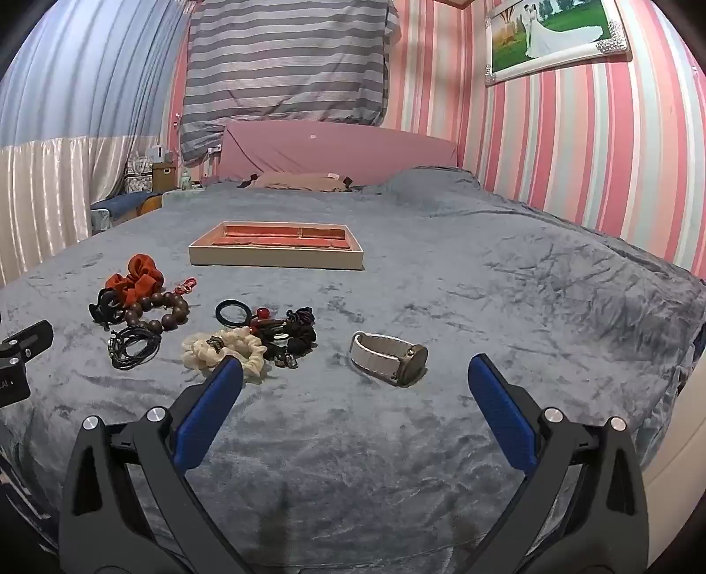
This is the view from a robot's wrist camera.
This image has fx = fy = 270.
Can you tell how far point 155,226 is from the camera? Use inches. Answer in a sentence. From where the picture was taken, point 155,226 is about 27.2 inches away.
Which one's further back, point 327,164 or point 174,355? Answer in a sentence. As for point 327,164 and point 174,355, the farther away is point 327,164.
So is point 144,360 further from the camera than 4 inches, would you say? True or false? True.
